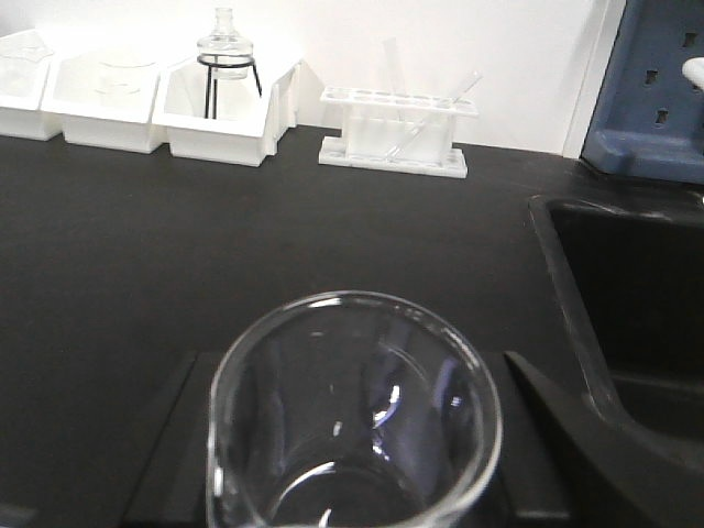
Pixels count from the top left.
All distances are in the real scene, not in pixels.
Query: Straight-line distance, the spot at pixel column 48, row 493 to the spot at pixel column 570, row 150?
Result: Around 84.6 centimetres, point to point.
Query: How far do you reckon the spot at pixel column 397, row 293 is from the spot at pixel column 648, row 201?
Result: approx 44.7 centimetres
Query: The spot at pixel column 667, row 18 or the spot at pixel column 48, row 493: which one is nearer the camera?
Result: The spot at pixel column 48, row 493.
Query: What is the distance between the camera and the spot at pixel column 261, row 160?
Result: Estimated at 78.3 centimetres.
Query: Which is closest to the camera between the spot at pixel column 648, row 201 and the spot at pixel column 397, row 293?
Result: That would be the spot at pixel column 397, row 293.
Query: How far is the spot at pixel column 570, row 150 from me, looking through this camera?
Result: Depth: 90.2 centimetres.
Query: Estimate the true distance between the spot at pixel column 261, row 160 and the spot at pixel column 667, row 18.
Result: Roughly 60.5 centimetres.
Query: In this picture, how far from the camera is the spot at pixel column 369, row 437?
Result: Looks like 13.0 centimetres.
